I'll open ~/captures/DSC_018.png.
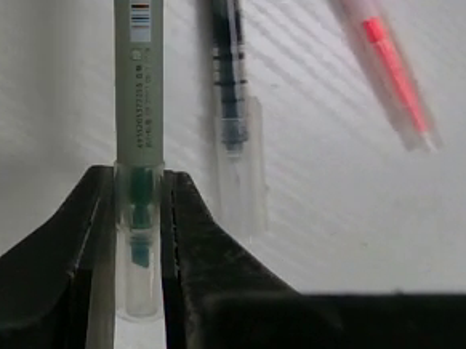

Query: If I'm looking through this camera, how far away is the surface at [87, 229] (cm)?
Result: about 10 centimeters
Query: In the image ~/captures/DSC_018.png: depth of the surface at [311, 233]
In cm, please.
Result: about 22 centimeters
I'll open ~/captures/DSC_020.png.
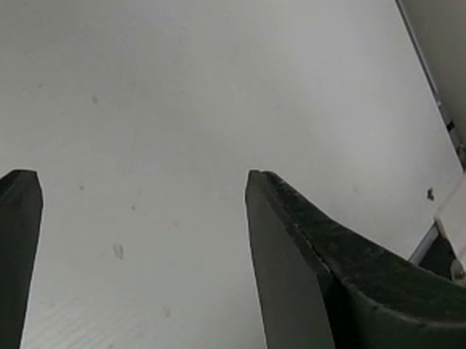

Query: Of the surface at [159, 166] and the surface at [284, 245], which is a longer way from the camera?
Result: the surface at [159, 166]
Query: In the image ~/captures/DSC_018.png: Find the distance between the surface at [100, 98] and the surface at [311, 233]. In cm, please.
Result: about 9 centimeters
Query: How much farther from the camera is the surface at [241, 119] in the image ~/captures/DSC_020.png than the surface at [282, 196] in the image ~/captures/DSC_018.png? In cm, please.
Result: 23 centimeters
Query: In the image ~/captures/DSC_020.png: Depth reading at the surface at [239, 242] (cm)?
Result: about 41 centimeters
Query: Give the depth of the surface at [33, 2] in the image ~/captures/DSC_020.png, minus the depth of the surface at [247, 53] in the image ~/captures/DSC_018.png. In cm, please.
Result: 13 centimeters
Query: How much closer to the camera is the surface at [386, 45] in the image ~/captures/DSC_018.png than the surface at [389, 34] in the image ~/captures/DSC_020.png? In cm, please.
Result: 44 centimeters
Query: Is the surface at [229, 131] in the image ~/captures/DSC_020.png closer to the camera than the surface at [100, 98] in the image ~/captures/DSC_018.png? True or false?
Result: false
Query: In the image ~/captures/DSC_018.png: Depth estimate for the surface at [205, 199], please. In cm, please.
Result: about 20 centimeters
